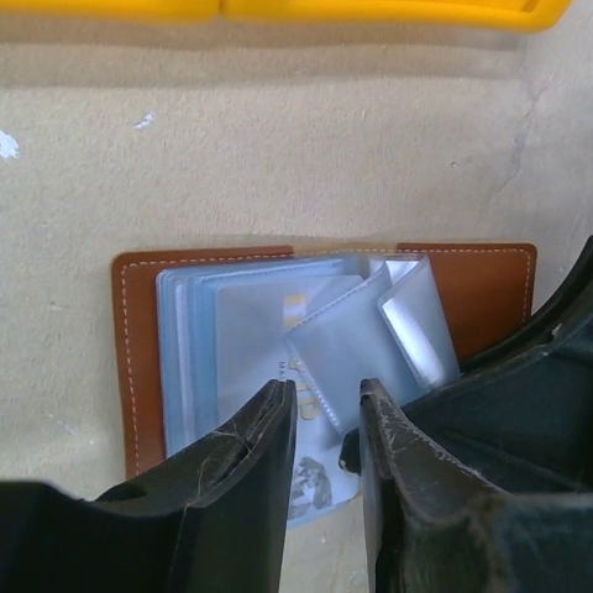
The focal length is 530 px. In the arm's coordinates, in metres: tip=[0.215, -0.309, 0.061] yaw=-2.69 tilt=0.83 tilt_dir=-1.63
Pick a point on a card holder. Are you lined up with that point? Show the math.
Card holder: at (482, 271)
Spot straight below the gripper: (282, 364)
Offset right in the image ~ 0.088 m
Offset up in the image ~ 0.028 m
Image right, in the arm's axes = (cos(yaw), sin(yaw)) = (cos(-2.69), sin(-2.69)) = (-0.900, -0.436)
Image up, in the arm's axes = (-sin(yaw), cos(yaw)) = (0.436, -0.900)
Move = offset right * image right + offset up * image up = 0.088 * (-0.900, -0.436) + 0.028 * (0.436, -0.900) = (-0.067, -0.064) m
Target = tip + move = (0.215, -0.309) + (-0.067, -0.064) = (0.148, -0.373) m
Length of the move = sqrt((-0.067)**2 + (-0.064)**2) = 0.093 m
Lined up (within 0.02 m)? 0.093 >= 0.02, so no
